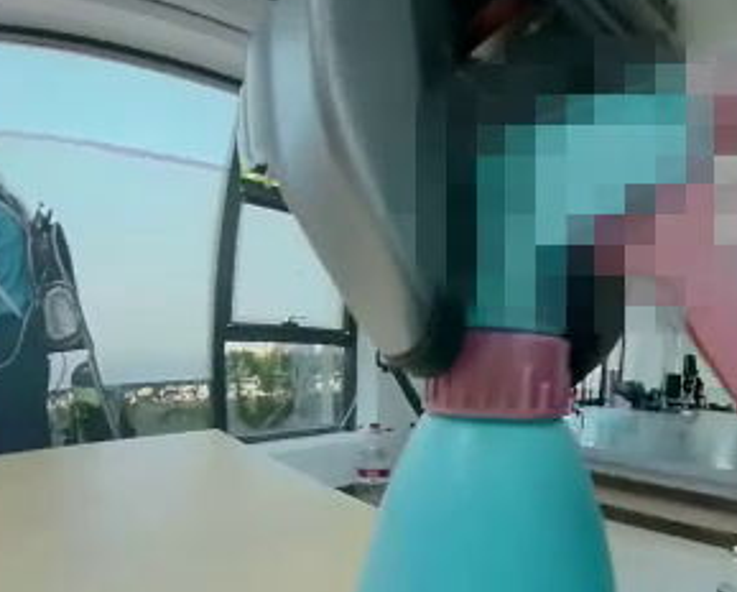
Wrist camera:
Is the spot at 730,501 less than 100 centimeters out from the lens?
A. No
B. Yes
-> A
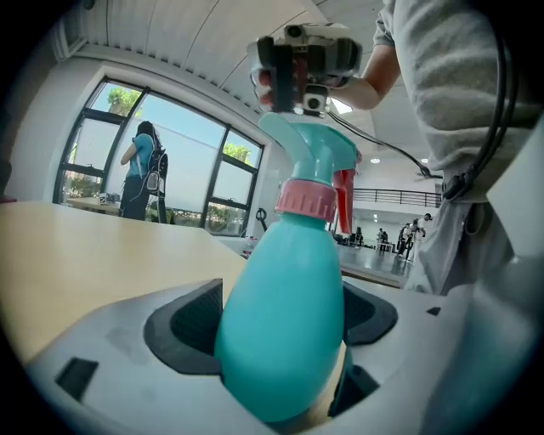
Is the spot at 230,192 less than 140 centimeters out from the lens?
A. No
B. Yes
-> A
